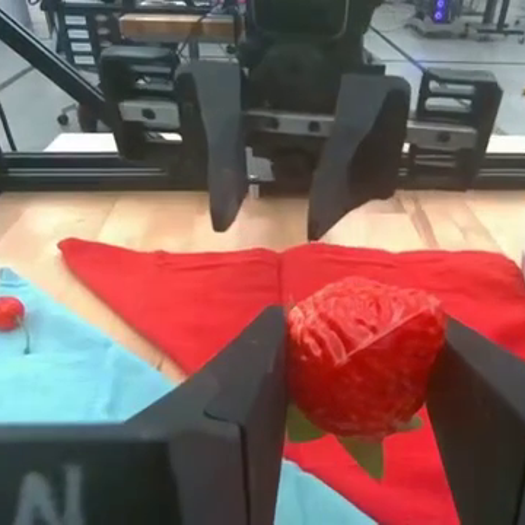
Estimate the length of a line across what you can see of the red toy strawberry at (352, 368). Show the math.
True span ≈ 3.1 cm
Opposite edges: (332, 431), (380, 283)
Apparent span = √((380 − 332)² + (431 − 283)²) = 156 px
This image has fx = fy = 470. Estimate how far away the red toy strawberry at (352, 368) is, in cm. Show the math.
Depth = focal length × true span / apparent span = 470 × 3.1 / 156 = 9.3 cm
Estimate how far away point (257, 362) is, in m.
0.078
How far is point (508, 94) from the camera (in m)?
3.804
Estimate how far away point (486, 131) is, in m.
0.226
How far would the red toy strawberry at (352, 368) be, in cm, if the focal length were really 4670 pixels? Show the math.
Depth = focal length × true span / apparent span = 4670 × 3.1 / 156 = 92.8 cm
